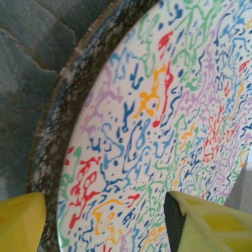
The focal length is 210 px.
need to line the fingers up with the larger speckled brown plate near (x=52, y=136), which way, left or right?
Left.
